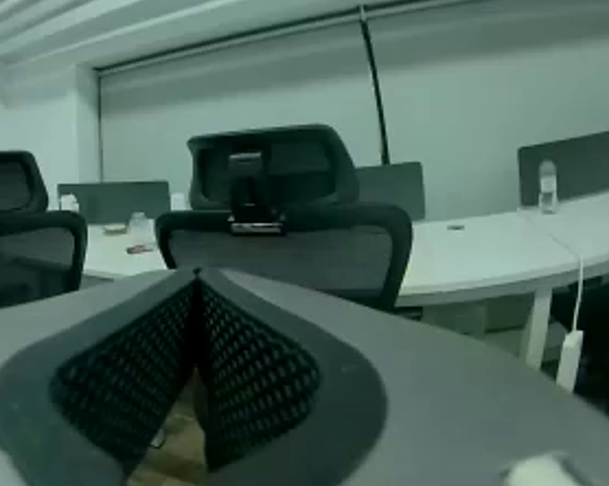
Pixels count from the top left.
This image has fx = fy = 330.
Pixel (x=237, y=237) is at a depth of 2.1 feet.
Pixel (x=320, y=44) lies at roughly 4.9 feet from the camera.
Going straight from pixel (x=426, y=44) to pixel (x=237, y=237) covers 4.6 feet.
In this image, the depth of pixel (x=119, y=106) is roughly 5.7 feet.
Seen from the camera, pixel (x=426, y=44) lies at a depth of 4.7 feet.
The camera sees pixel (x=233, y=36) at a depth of 5.0 feet.
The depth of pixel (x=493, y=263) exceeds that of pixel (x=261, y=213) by 1.2 feet.
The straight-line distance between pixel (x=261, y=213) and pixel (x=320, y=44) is 4.4 feet.
